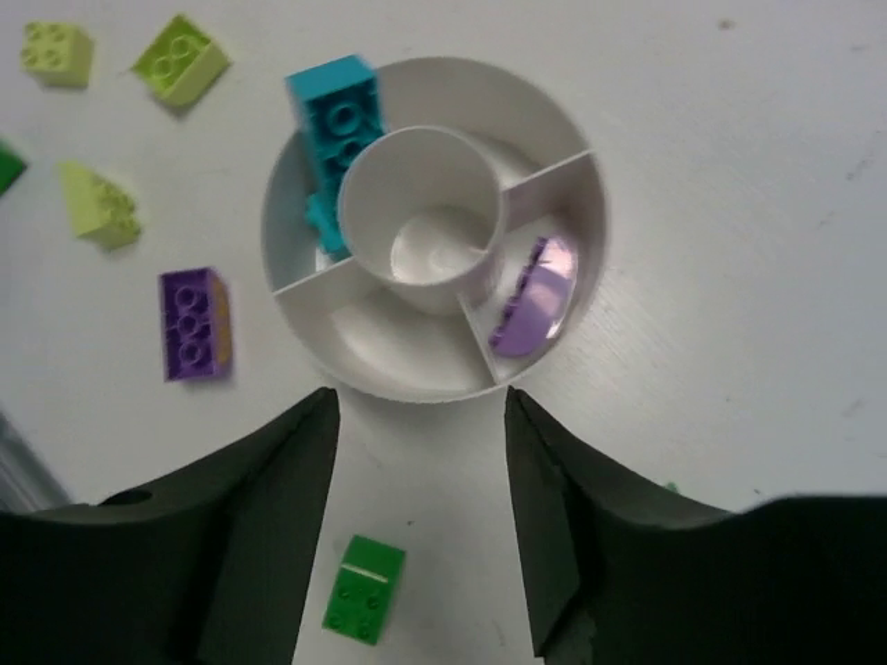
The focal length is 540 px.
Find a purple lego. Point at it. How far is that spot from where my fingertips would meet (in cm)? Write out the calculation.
Where the fingertips would meet: at (420, 401), depth ≈ 14.9 cm
Purple lego: at (198, 347), depth ≈ 30.9 cm
Forward = object depth - fingertip depth = 30.9 - 14.9 = 16.0 cm
Right of the fingertips ≈ -13.4 cm
Down from the fingertips ≈ -1.3 cm
Straight-line distance = sqrt(forward^2 + right^2 + down^2) = sqrt(16.0^2 + (-13.4)^2 + (-1.3)^2) = 20.9 cm
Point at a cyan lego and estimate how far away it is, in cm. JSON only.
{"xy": [334, 93], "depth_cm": 21.0}
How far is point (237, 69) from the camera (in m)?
0.341
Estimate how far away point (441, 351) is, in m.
0.295
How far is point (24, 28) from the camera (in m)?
0.338
